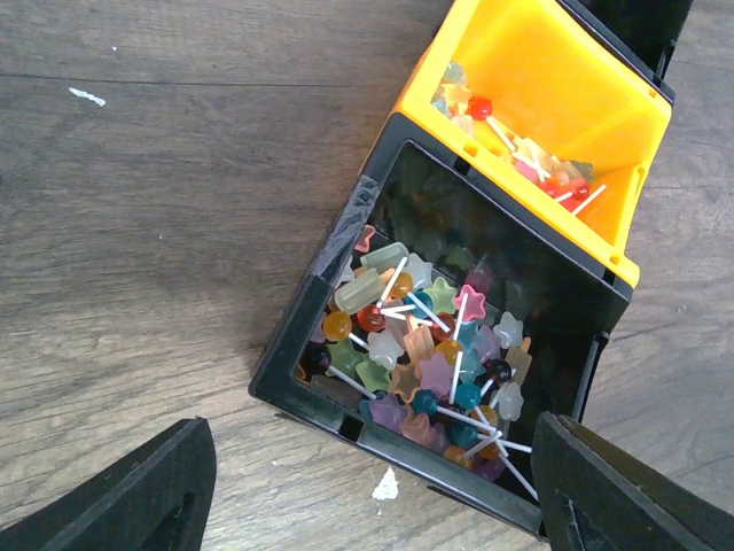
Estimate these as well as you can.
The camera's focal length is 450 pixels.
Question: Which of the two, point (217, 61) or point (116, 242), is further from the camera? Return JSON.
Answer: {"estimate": "point (217, 61)"}

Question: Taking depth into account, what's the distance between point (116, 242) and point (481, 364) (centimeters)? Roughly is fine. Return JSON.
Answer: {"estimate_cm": 20}

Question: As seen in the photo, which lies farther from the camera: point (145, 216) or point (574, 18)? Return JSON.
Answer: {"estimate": "point (574, 18)"}

